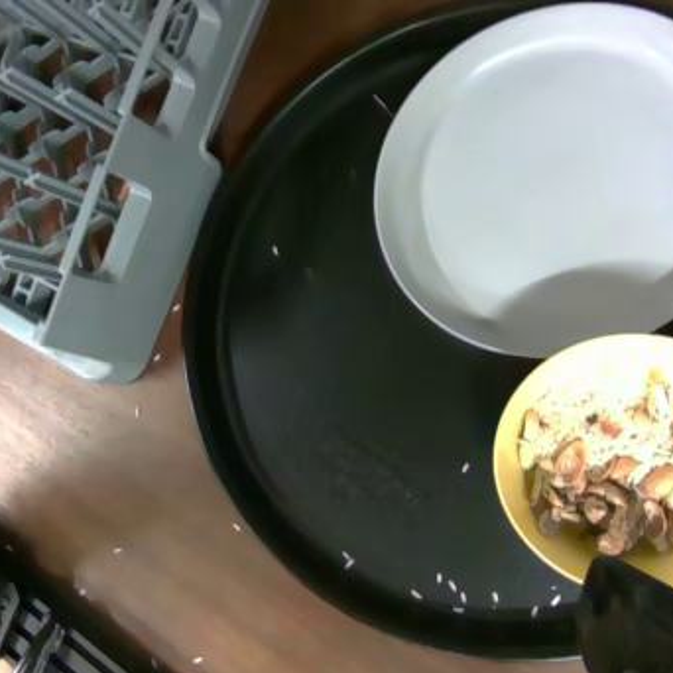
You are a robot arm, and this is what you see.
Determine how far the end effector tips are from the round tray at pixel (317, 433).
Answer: Roughly 31.1 cm
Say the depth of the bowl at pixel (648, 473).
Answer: Roughly 31.2 cm
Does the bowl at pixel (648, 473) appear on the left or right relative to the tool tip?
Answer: Right
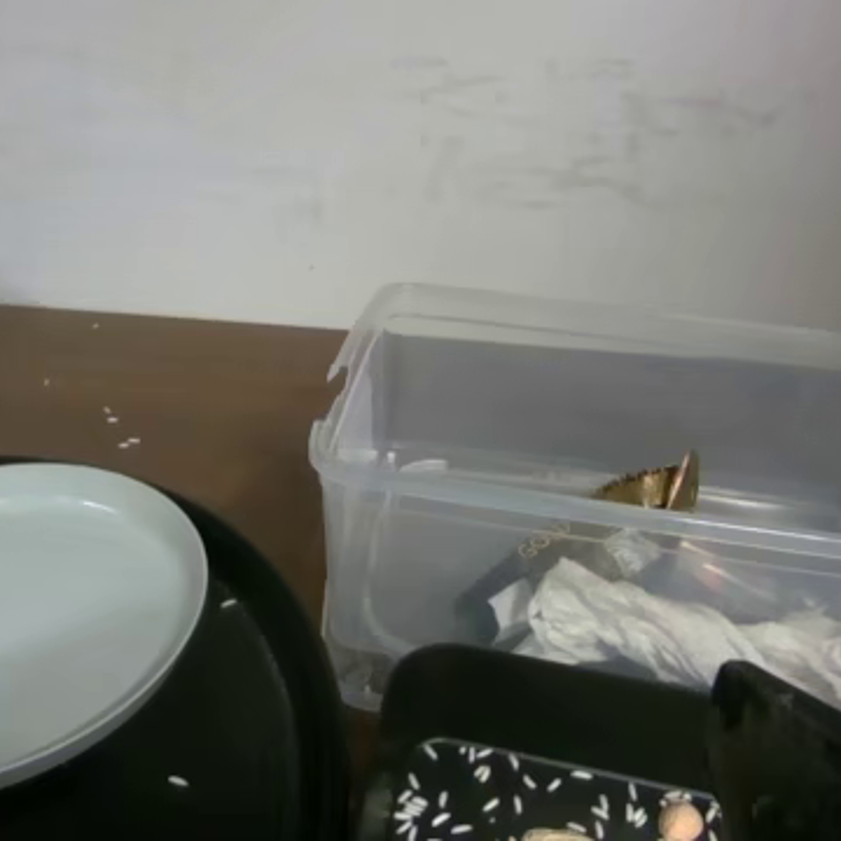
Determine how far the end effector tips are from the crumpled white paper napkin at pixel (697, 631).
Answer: Roughly 23.0 cm
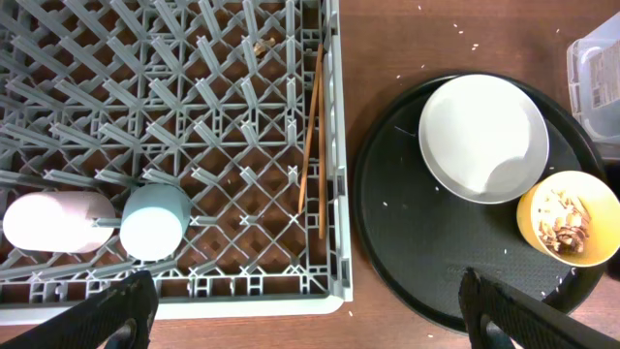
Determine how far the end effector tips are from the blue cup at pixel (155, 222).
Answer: Roughly 26.8 cm
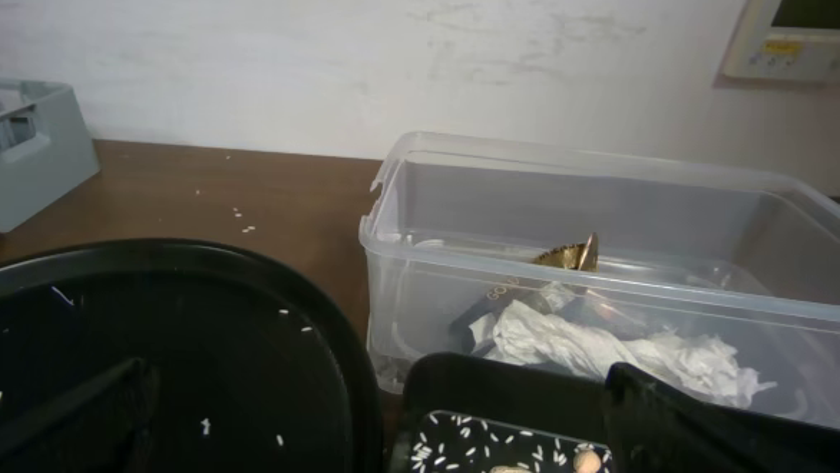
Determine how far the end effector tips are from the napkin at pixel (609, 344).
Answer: Roughly 23.2 cm
